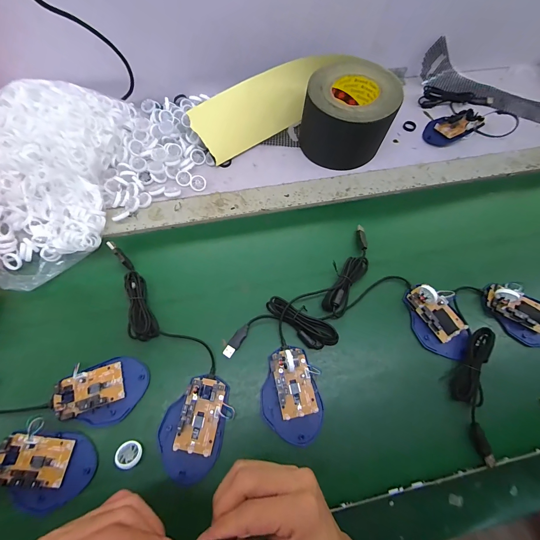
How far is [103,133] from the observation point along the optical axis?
458 mm

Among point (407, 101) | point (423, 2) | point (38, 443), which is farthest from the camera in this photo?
point (407, 101)

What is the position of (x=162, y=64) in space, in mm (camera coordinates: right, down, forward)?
(-195, -372, 516)

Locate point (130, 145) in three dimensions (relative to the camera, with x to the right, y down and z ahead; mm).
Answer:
(-243, -216, 495)

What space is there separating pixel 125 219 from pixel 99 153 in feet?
0.36

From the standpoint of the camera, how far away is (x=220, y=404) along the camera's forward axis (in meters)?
0.34

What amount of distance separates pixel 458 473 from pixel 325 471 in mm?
155

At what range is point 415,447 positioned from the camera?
345 mm

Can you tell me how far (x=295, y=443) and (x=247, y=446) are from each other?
5.7cm

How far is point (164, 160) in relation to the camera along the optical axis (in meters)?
0.49

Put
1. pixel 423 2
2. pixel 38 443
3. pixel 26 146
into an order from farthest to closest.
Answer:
pixel 423 2 → pixel 26 146 → pixel 38 443

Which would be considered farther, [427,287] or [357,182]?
[357,182]

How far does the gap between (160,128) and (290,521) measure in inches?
22.32

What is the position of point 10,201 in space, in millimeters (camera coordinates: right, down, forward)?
(-398, -105, 437)

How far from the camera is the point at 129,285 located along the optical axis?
0.40 metres

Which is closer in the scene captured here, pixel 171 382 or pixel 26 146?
pixel 171 382

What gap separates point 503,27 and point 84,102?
81.6 cm

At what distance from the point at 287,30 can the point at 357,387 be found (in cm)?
62.6

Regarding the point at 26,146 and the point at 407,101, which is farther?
the point at 407,101

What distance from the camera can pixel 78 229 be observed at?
43.4cm

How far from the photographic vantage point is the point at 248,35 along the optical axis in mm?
517

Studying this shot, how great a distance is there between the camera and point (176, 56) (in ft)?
1.68

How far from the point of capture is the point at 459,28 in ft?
1.85
